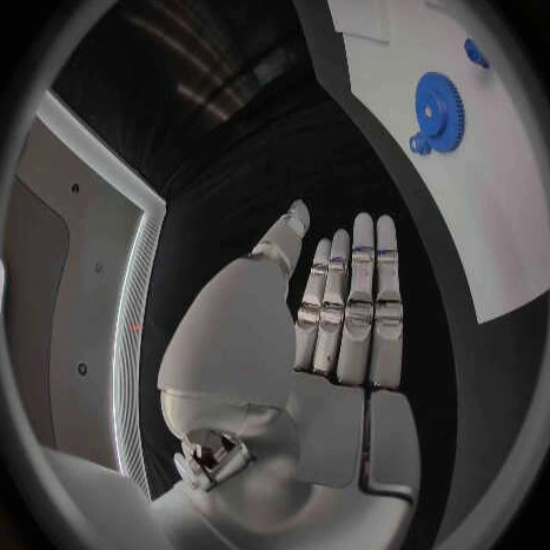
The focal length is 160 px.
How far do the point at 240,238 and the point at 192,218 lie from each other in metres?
0.61

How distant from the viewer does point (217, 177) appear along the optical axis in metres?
1.14

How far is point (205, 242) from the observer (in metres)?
1.01

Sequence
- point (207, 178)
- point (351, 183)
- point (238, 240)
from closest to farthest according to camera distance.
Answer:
1. point (351, 183)
2. point (238, 240)
3. point (207, 178)

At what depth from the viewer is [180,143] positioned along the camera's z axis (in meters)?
1.05

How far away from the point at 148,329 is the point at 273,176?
4.828 feet

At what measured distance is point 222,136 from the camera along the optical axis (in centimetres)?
105.2

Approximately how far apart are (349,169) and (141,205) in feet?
6.38

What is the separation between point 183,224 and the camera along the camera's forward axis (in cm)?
122.4

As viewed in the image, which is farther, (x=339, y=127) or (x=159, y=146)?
(x=159, y=146)

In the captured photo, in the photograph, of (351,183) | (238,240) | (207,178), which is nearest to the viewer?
(351,183)

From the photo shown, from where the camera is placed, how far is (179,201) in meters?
1.39

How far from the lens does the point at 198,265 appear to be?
0.99 m

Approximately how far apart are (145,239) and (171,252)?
489mm

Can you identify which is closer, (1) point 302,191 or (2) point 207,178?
(1) point 302,191

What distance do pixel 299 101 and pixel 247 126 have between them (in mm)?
411

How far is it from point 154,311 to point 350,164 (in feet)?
5.50

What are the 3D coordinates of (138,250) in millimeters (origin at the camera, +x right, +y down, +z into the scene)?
(-1397, -207, 1270)

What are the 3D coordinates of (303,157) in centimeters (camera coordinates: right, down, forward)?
(15.6, -53.1, 79.2)

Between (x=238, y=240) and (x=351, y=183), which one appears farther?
(x=238, y=240)

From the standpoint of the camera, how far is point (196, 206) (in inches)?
46.55

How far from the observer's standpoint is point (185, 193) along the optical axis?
1.36m

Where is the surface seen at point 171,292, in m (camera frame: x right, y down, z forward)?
(-0.807, 0.107, 1.083)
